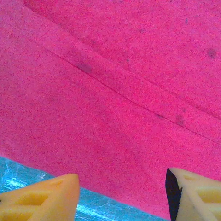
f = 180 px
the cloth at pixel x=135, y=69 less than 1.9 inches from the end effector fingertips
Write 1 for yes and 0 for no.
0
